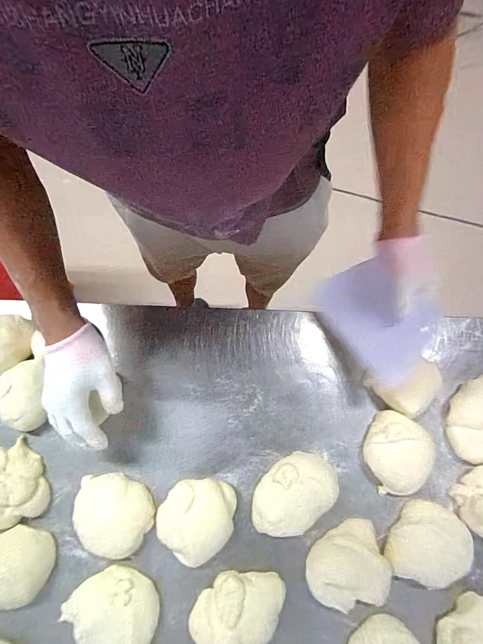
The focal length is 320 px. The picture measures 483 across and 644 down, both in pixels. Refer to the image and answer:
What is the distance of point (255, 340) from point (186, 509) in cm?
27.0

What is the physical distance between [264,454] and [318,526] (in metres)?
0.12

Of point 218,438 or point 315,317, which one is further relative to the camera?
point 315,317

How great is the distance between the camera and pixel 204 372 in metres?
0.54

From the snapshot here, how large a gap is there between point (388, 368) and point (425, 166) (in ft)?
0.96

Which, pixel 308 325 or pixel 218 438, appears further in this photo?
pixel 308 325

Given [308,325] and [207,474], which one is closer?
[207,474]

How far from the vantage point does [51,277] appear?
1.305 feet

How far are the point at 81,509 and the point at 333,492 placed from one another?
1.206 ft

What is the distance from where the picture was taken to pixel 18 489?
46.6 cm

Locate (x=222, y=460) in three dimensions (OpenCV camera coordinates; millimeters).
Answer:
(-30, 214, 502)

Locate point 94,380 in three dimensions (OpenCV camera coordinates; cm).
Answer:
(-18.2, 7.2, 40.3)

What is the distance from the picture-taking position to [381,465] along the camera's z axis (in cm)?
47.9

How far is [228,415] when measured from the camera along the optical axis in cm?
52.1

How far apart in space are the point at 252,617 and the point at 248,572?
46mm

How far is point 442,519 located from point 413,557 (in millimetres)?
71

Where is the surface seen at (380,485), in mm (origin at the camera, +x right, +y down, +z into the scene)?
(211, 248, 494)

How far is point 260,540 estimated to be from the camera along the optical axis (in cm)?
47.0

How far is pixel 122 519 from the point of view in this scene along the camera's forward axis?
46.4cm

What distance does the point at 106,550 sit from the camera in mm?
449

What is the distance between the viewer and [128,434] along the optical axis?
0.52m
